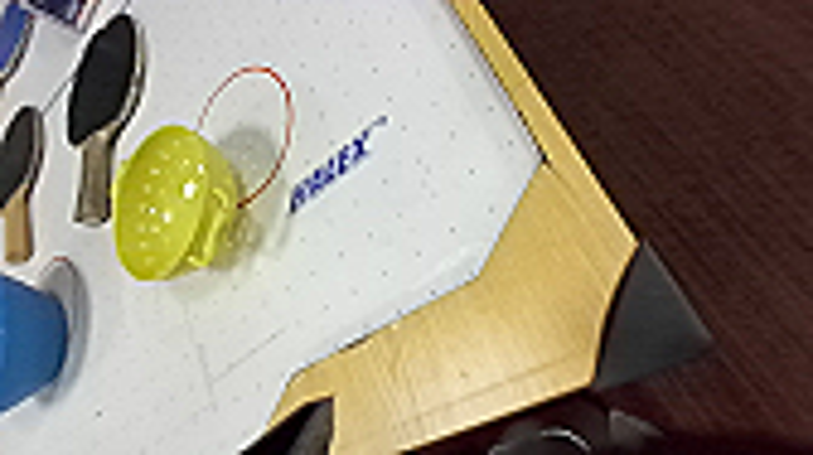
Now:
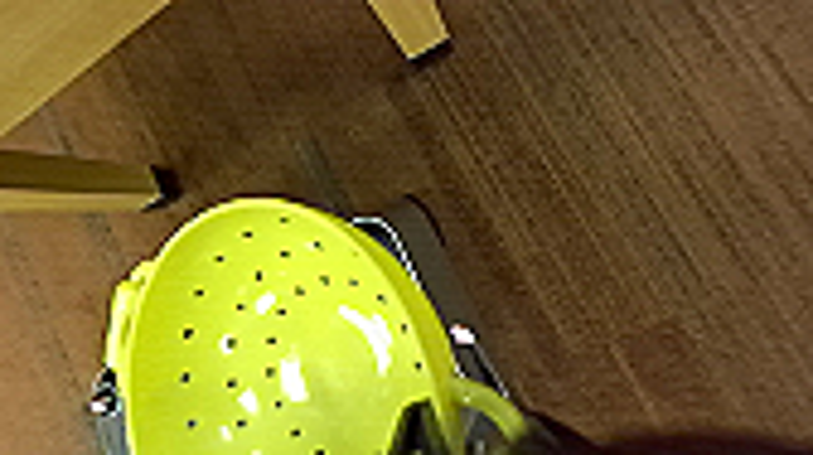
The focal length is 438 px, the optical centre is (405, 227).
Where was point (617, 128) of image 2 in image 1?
[804, 329]
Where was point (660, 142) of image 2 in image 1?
out of view
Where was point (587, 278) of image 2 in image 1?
out of view
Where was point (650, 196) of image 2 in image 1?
out of view
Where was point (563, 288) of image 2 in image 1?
out of view
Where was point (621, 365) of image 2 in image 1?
out of view
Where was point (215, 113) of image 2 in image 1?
hidden
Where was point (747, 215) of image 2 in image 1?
out of view
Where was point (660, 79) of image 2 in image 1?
out of view
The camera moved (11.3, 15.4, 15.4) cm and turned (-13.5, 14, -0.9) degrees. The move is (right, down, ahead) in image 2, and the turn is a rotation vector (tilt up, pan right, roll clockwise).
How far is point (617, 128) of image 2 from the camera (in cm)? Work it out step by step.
Same point in image 1: (804, 329)
Lens distortion: small
Corrected for the turn = (804, 329) rotated by (13.5, -14, 0.9) degrees = (634, 220)
Disparity in y = 220 - 128 = 92 px
Pixels from centre = 220 - 227 = -7 px
Depth = (focal length * move down - pixels from centre * move ahead) / disparity = (438 * 15.4 - (-7) * 15.4) / 92 = (6745.2 - (-107.8)) / 92 = 6853 / 92 = 74.5 cm
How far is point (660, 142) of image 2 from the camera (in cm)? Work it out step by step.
Same point in image 1: out of view, so can't triangulate
Depth by eye: about 71.6 cm
